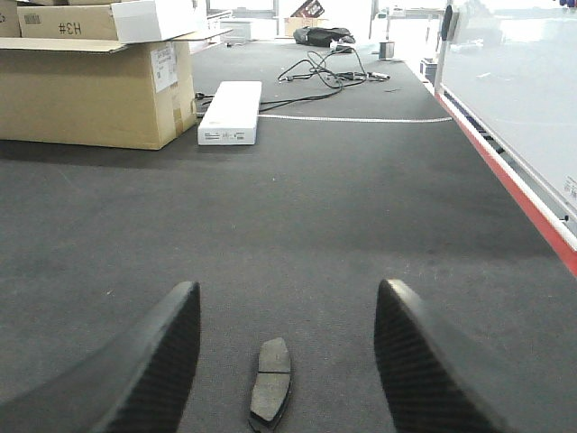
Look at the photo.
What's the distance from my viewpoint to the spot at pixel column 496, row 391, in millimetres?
70 mm.

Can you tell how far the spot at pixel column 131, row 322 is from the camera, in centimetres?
52.1 cm.

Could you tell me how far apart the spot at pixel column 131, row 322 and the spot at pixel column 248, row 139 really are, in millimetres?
655 mm.

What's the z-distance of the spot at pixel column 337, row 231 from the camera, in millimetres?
715 mm.

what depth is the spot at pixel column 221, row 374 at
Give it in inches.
17.7 in.

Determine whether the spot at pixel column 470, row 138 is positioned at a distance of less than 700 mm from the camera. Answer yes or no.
No.

